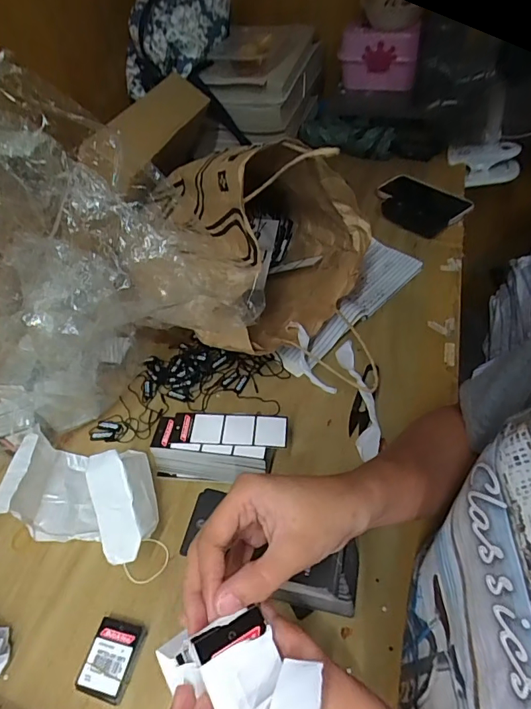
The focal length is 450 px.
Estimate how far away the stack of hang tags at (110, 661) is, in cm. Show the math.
Endpoints: (128, 620), (96, 698)
Real span ≈ 7.0 cm
Span in pixels = √((128 − 96)² + (698 − 620)²) = 84 px
Depth = focal length × real span ÷ span in pixels = 450 × 7.0 ÷ 84 = 37.5 cm
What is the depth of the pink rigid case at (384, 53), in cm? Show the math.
Endpoints: (338, 57), (417, 57)
Real span ≈ 16.2 cm
Span in pixels = 417 − 338 = 79 px
Depth = focal length × real span ÷ span in pixels = 450 × 16.2 ÷ 79 = 92.3 cm
